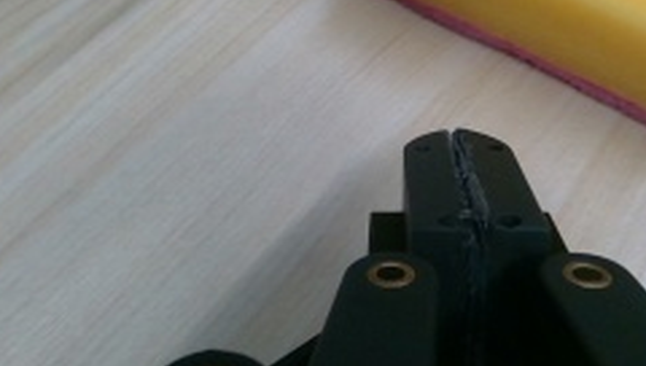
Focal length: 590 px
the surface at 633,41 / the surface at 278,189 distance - 3.5 inches
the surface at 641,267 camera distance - 5.1 inches
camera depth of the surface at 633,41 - 4.9 inches
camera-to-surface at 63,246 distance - 5.1 inches
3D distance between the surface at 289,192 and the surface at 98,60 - 2.2 inches
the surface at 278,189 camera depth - 5.3 inches
